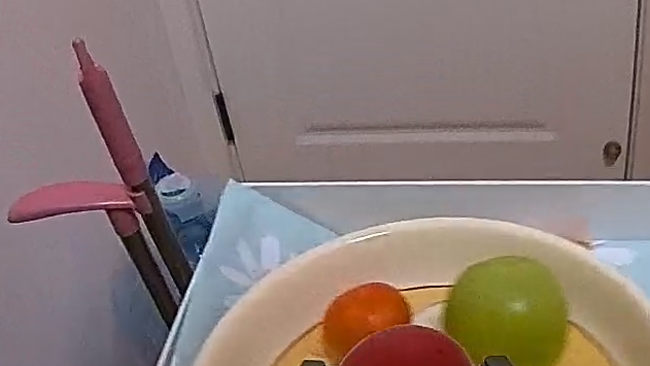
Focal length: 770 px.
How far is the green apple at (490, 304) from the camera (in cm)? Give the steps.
True size ≈ 5.1 cm
Endpoints: (449, 289), (567, 332)
Size in pixels = √((567 − 449)² + (332 − 289)²) = 126 px
Distance from the camera = focal length × true size ÷ size in pixels = 770 × 5.1 ÷ 126 = 31.2 cm
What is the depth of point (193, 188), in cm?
91.6
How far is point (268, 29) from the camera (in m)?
1.31
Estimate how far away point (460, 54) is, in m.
1.30
